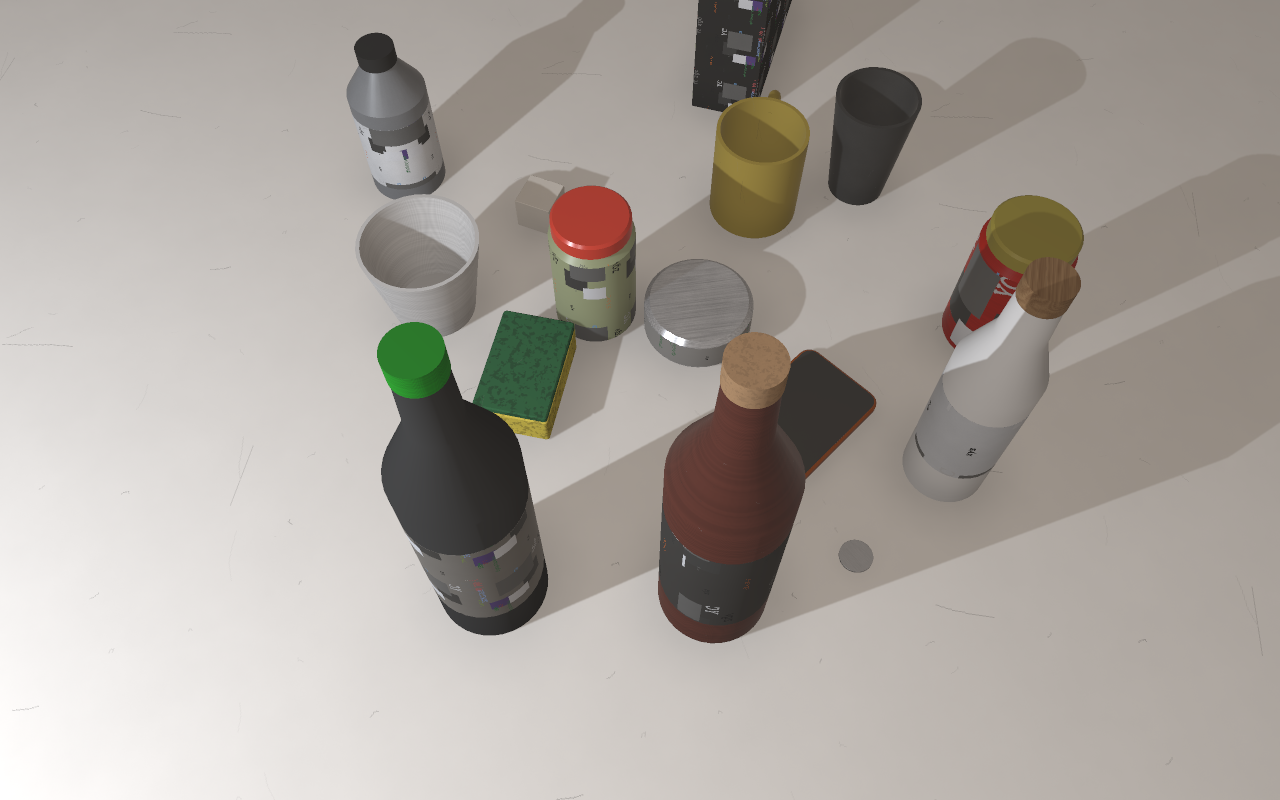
The image puts point 1248,550 at a depth of 0.726 metres.
The bottle seen at 394,120 is at a depth of 0.802 metres.
The distance from the camera to the sponge seen at 527,372 is 0.757 metres.
